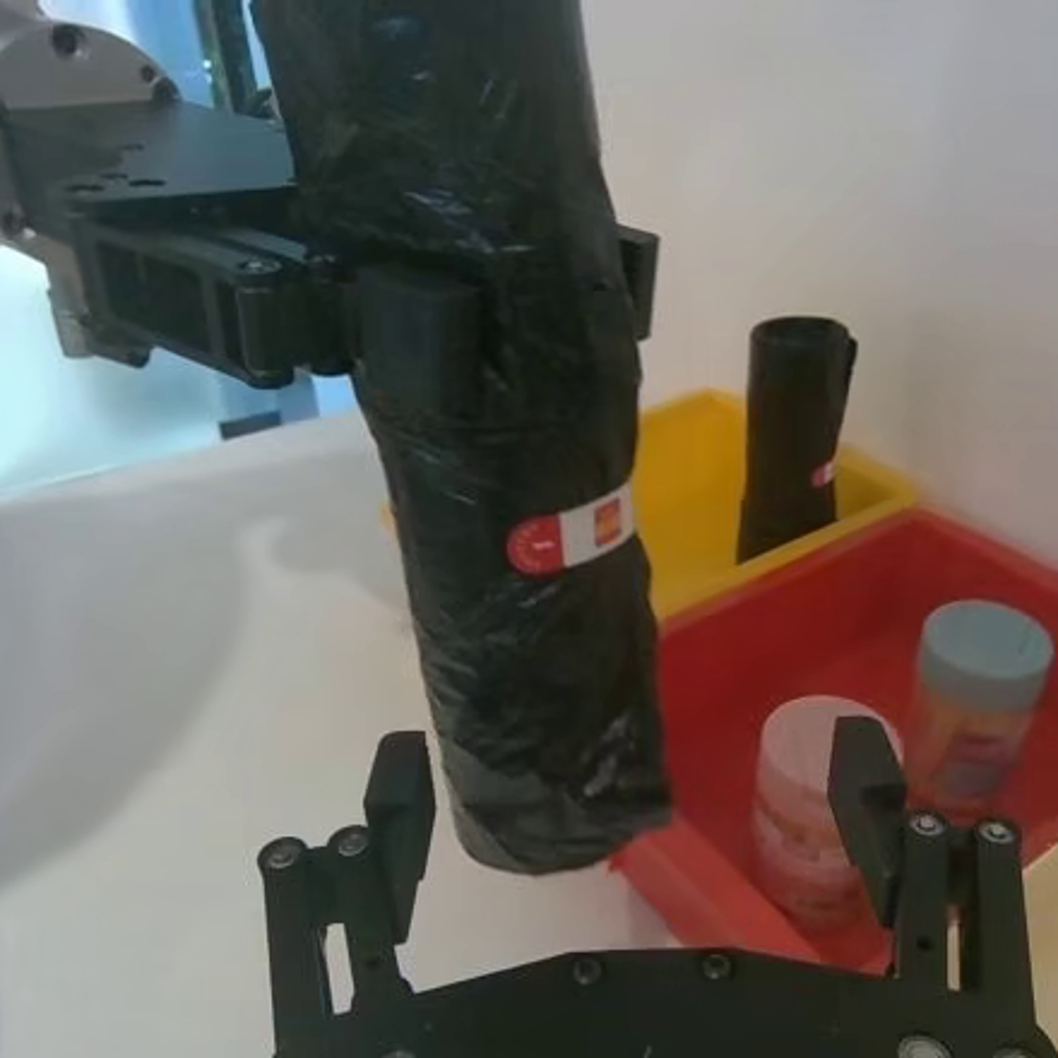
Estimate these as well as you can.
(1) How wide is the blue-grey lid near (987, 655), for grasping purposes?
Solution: 4.8 cm.
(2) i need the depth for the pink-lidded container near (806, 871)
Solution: 33.8 cm.
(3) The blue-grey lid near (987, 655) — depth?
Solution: 36.9 cm.
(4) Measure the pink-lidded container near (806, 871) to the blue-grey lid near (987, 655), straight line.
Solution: 11.2 cm.
